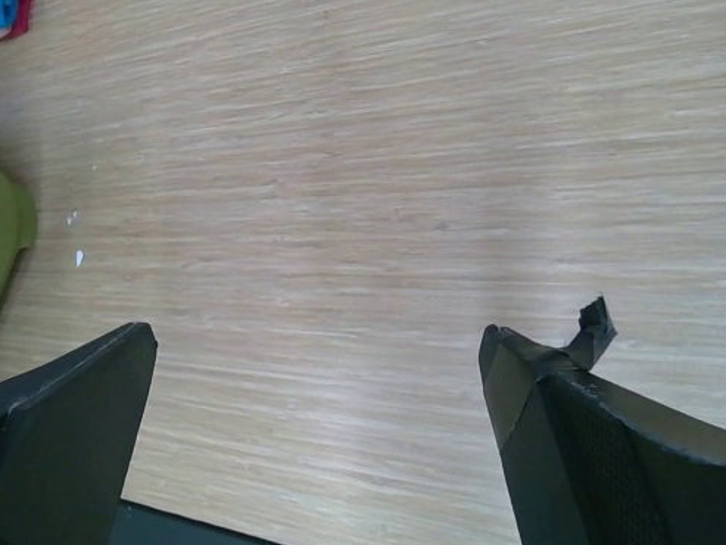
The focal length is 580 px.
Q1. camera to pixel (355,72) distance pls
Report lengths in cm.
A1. around 43.1 centimeters

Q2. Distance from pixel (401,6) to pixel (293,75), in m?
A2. around 0.098 meters

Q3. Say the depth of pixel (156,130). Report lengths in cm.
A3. around 51.4 centimeters

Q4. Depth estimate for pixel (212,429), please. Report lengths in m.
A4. around 0.478 meters

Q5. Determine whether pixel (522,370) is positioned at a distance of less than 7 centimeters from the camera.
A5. no

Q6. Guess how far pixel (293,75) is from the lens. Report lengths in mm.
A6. around 454 millimeters

